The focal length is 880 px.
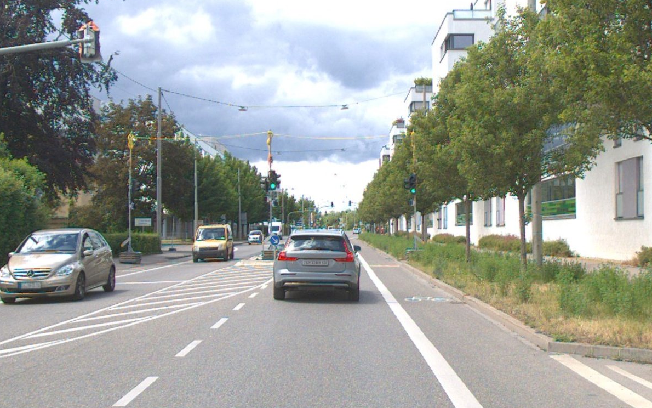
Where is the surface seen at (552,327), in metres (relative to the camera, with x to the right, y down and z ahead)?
(3.20, 1.66, 12.34)

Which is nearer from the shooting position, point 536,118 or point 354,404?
point 354,404

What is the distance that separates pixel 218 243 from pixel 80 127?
9.43 m

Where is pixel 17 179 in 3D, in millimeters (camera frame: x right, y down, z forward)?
(-10751, -821, 31406)

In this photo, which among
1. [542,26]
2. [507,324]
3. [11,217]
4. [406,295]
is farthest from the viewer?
[11,217]

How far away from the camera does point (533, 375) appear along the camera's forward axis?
936cm

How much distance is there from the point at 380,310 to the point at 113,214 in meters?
48.6

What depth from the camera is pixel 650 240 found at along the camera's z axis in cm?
3252

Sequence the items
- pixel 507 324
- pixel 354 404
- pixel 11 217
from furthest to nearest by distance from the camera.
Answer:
pixel 11 217
pixel 507 324
pixel 354 404

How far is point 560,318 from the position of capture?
43.2 ft

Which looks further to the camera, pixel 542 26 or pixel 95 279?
pixel 95 279

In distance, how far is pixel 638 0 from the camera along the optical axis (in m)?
10.7

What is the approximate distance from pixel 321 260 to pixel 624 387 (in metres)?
9.95

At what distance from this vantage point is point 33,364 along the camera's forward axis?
10.2m

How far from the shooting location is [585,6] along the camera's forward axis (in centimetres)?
1191

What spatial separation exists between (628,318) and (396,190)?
37857mm

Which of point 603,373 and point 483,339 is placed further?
point 483,339

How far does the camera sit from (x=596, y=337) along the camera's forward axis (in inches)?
443

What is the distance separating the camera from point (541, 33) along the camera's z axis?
12.1 m

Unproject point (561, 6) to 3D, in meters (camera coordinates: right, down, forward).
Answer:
(3.15, -2.51, 11.77)

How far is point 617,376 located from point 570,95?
467 cm

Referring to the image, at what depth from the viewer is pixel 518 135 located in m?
21.8

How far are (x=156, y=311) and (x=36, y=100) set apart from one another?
112ft
